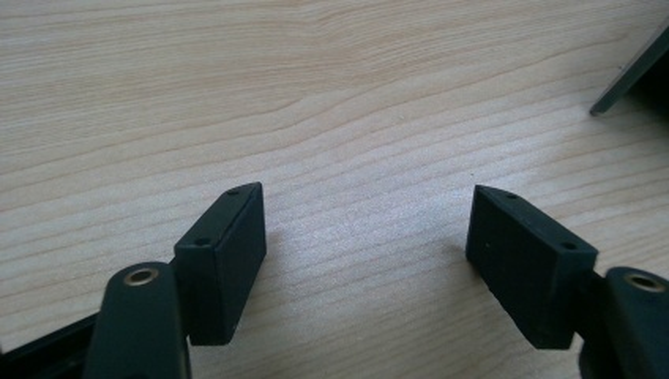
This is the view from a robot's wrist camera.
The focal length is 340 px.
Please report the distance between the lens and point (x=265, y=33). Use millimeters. 161 mm
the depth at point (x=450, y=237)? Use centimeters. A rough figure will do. 11 cm
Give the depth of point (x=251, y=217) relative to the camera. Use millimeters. 83 mm
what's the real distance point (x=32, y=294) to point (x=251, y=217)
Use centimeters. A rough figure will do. 8 cm
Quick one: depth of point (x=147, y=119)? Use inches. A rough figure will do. 5 in
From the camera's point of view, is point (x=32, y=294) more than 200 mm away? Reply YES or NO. NO
